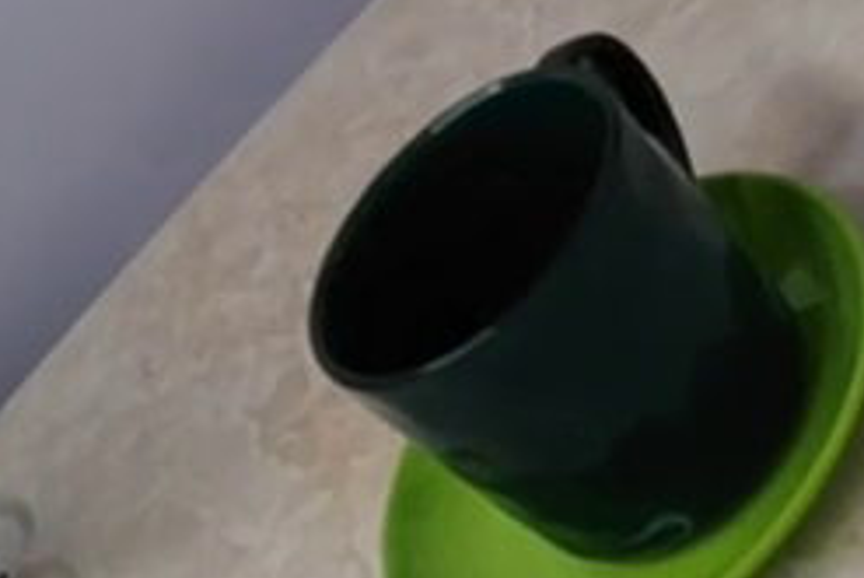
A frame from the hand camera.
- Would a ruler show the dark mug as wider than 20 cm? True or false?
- False
